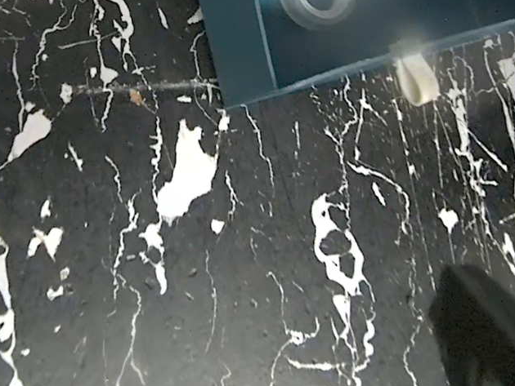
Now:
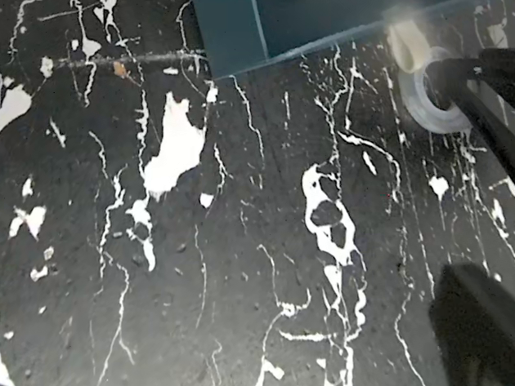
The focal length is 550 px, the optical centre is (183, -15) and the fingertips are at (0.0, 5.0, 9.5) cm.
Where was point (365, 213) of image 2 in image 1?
[374, 243]
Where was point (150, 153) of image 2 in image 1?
[163, 179]
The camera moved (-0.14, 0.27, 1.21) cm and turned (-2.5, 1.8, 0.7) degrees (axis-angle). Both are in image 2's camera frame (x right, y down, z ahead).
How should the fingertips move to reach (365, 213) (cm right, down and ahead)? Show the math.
In image 1: (374, 243)
Lens distortion: small
Without the rotation = (374, 243) rotated by (2.5, -1.8, -0.7) degrees = (354, 210)
Disparity in x = 354 - 365 = -11 px
Pixels from centre = 354 - 183 = 171 px
Depth = (focal length * move right - pixels from centre * move ahead) / disparity = (550 * (-0.14) - 171 * 1.21) / (-11) = (-77 - 206.91) / (-11) = -283.91 / (-11) = 25.8 cm
Right of the camera ≈ 8.6 cm
Down from the camera ≈ 10.1 cm
From the fingertips = (right, down, depth) - fingertips = (8.6, 10.1, 25.8) - (0.0, 5.0, 9.5) = (8.6, 5.1, 16.3) cm
Between the fingers? no
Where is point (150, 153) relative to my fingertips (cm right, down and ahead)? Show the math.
In image 1: (163, 179)
Lens distortion: small
Without the rotation = (163, 179) rotated by (2.5, -1.8, -0.7) degrees = (148, 153)
Disparity in x = 148 - 150 = -2 px, too small to triangulate
Depth ≈ 24.2 cm
Right of the camera ≈ -1.4 cm
Down from the camera ≈ 7.0 cm
From the fingertips = (right, down, depth) - fingertips = (-1.4, 7.0, 24.2) - (0.0, 5.0, 9.5) = (-1.4, 2.0, 14.7) cm
Between the fingers? no
